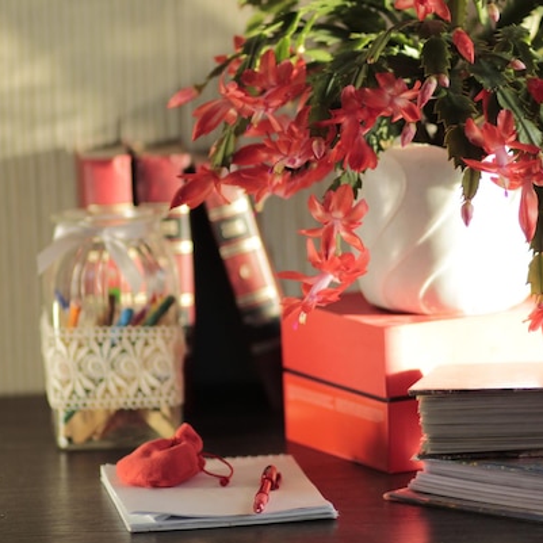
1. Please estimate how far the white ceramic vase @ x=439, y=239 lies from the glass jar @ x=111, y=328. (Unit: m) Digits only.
0.30
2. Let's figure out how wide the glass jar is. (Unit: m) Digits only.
0.12
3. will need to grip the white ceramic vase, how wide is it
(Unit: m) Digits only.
0.13
